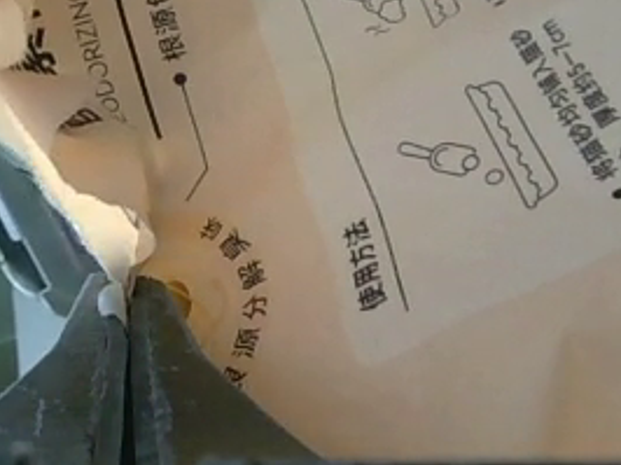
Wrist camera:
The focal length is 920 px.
Answer this for the image: pixel (24,96) closer to the camera than pixel (542,52)? Write 1 for yes and 0 for no.
1
What's the depth of pixel (563,136) in this frame?
~16.8 centimetres.
How far off is pixel (337,391) from whoever took this picture?
~15.2 centimetres.
